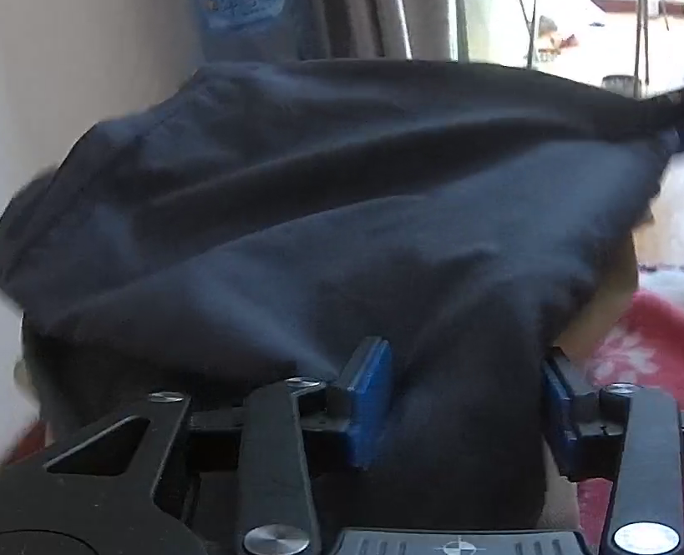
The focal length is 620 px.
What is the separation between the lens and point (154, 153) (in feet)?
0.802

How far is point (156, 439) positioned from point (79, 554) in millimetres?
23

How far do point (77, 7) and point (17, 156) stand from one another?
0.860ft

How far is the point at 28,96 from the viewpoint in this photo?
2.897ft

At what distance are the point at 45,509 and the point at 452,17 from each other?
4.124 feet

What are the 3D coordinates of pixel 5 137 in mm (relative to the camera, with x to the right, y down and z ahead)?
(-530, -198, 860)

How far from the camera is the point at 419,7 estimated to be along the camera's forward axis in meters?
1.150

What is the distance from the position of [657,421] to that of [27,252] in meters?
0.248

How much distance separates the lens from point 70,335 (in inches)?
7.60

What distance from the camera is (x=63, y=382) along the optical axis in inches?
8.35

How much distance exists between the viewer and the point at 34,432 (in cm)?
97.9

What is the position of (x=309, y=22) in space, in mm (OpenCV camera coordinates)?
(-76, -488, 1152)

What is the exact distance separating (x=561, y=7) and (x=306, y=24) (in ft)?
5.251

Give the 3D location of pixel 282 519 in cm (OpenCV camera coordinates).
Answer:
(-0.7, 2.7, 6.7)

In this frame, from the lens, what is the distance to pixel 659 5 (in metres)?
2.370

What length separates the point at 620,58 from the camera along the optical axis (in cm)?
195.9

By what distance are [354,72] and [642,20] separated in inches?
64.31

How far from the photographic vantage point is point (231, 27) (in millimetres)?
1082
